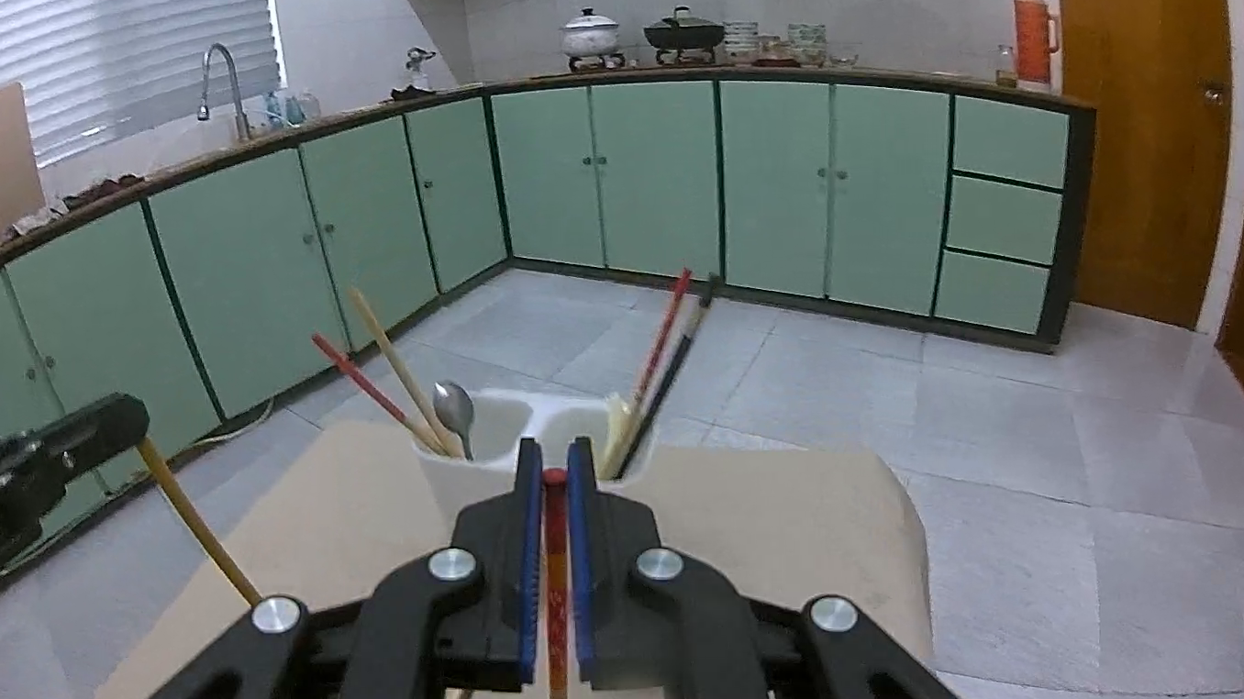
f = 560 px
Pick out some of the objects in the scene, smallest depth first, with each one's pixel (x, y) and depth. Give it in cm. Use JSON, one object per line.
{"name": "metal spoon", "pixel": [453, 406], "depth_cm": 39.0}
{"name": "green cabinet", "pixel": [94, 301], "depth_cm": 106.6}
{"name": "green cabinet", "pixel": [890, 155], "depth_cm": 135.1}
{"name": "green cabinet", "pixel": [243, 253], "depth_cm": 139.3}
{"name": "green cabinet", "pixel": [776, 135], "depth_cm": 153.8}
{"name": "green cabinet", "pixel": [362, 188], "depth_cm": 168.8}
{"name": "green cabinet", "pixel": [656, 151], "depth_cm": 179.9}
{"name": "white cooking pot", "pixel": [590, 34], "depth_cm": 193.6}
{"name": "green cabinet", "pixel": [449, 146], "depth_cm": 199.1}
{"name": "green cabinet", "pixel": [544, 138], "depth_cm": 203.2}

